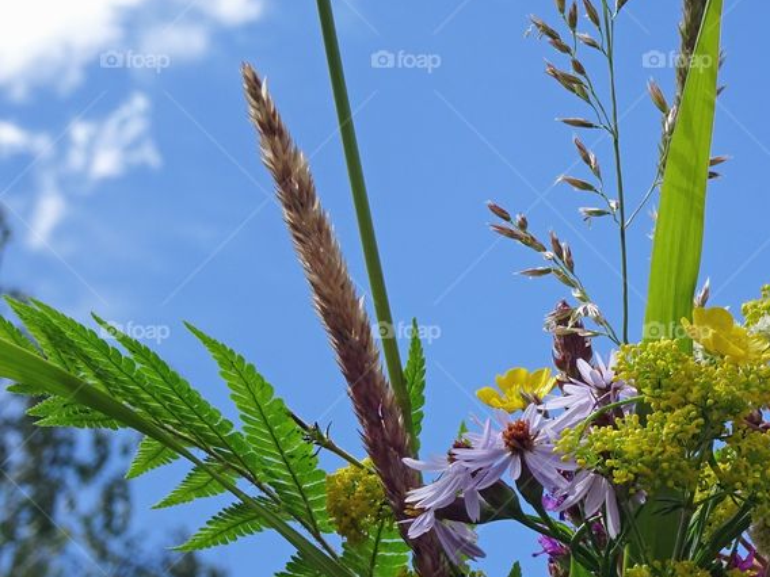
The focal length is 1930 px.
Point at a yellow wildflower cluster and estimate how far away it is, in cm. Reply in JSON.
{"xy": [671, 416], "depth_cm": 39.7}
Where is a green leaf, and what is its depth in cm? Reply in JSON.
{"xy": [271, 435], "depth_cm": 42.7}
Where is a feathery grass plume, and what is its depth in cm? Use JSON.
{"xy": [345, 320], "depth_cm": 40.4}
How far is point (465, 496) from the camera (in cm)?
40.9
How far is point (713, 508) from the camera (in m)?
0.421
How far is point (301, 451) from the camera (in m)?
0.428
